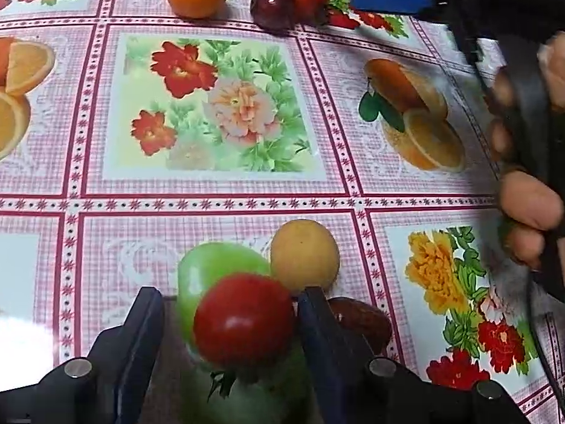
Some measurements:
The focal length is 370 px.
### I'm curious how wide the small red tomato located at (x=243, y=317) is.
approximately 31 mm

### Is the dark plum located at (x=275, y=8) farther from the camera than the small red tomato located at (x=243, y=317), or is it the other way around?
the dark plum

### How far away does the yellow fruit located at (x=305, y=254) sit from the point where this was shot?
approximately 125 mm

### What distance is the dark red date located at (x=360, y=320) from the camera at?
approximately 121 mm

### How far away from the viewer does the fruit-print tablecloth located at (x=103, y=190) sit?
approximately 143 mm

